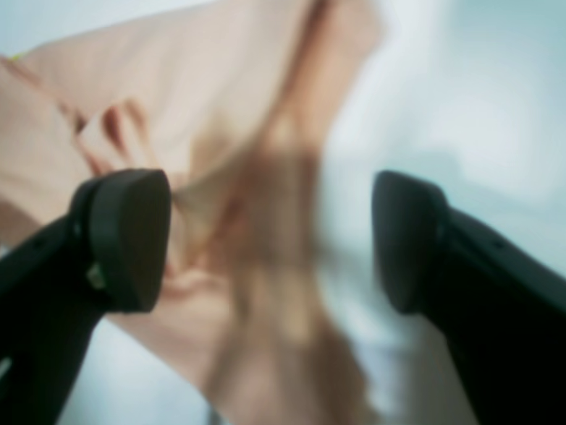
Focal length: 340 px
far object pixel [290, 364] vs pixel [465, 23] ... Pixel [290, 364]
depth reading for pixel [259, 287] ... 15.9 cm
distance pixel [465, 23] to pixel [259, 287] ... 12.9 cm
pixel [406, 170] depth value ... 12.6 cm
